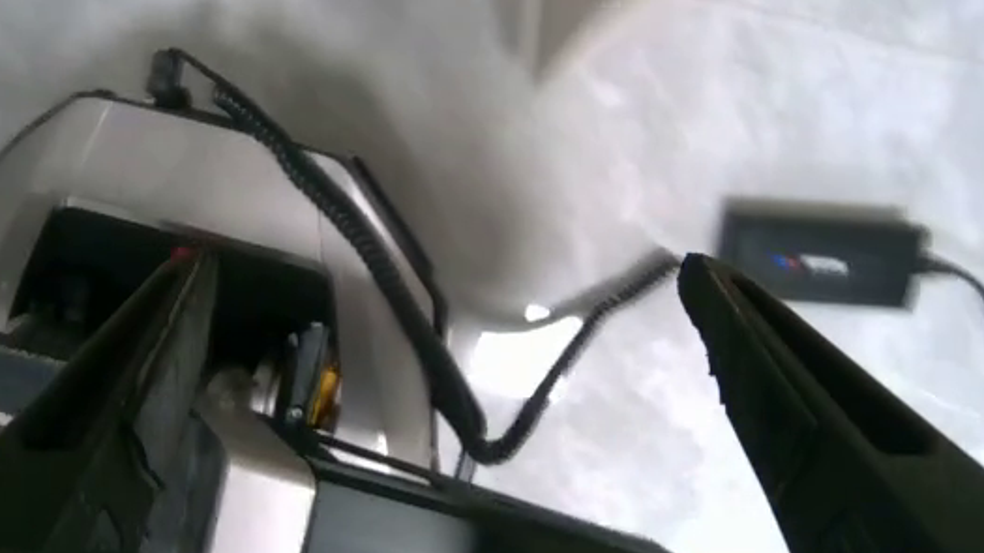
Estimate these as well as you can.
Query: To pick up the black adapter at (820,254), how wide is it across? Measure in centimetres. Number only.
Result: 11.0
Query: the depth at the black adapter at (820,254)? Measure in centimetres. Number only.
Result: 67.8
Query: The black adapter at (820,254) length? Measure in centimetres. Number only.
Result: 21.2
